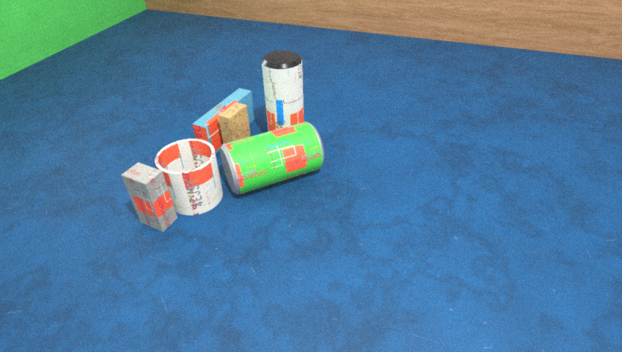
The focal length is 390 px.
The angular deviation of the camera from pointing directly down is 50°.
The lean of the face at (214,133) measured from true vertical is 0°.
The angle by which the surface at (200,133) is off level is 90°.
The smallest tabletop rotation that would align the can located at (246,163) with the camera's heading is 65°.
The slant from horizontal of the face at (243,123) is 90°.
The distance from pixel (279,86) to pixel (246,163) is 116 millimetres.
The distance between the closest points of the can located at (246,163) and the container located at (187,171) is 10 millimetres.
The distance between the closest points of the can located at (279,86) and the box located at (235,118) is 27 millimetres.
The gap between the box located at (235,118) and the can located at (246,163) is 34 millimetres.
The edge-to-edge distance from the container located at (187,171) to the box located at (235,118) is 58 millimetres.
